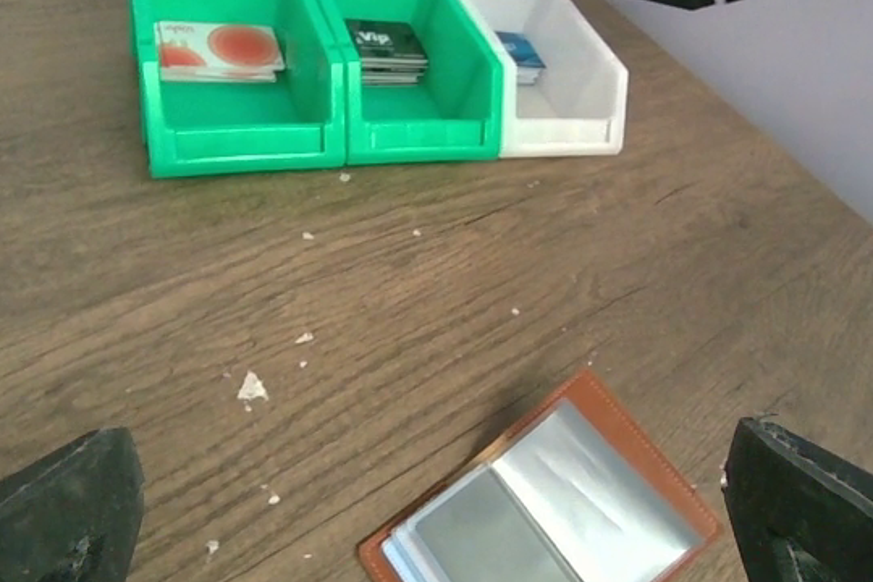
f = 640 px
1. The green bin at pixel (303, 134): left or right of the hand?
left
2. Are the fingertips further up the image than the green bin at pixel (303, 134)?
no
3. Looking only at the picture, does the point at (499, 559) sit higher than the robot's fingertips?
no
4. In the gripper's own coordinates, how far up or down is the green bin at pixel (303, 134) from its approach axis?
down 1.6 in
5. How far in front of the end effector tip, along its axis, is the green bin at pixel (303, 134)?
12.7 in
